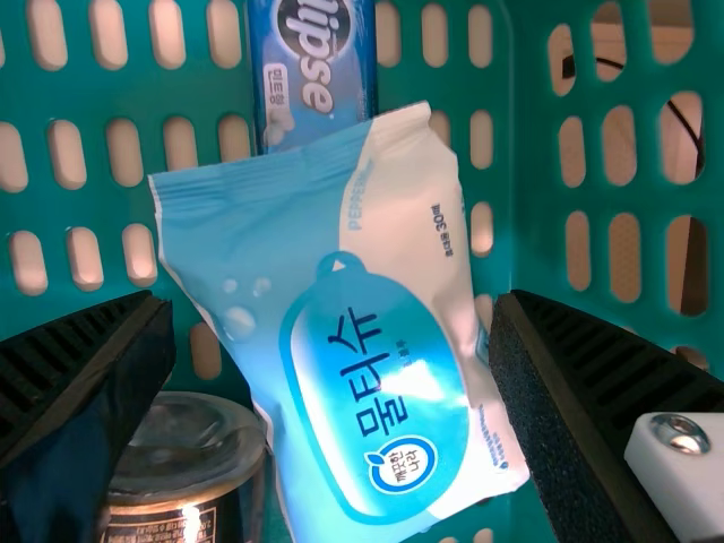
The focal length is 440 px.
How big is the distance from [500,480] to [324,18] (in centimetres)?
15.4

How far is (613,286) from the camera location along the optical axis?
136 millimetres

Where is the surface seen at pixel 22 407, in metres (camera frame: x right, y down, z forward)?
(-0.057, 0.024, 0.073)

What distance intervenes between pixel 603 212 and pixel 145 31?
0.512 feet

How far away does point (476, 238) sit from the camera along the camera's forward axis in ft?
0.568

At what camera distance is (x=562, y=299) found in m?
0.155

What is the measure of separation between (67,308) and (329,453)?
0.104 metres

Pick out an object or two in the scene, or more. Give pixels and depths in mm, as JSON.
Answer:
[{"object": "blue box", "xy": [313, 68], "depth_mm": 131}, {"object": "dark-labelled bottle", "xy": [186, 453], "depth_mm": 123}]

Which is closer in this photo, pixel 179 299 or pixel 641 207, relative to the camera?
pixel 641 207

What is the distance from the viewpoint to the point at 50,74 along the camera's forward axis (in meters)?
0.139

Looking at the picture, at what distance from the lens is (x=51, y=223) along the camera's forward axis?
146 mm

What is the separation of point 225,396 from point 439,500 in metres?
0.084

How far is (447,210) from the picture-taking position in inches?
5.12

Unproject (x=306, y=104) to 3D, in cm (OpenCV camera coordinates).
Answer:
(-1.7, -4.8, 13.2)

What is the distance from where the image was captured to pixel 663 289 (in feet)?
0.388

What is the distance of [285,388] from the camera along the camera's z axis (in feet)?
0.408

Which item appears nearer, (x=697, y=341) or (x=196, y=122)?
(x=697, y=341)

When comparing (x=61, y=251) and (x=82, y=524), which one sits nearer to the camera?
(x=82, y=524)
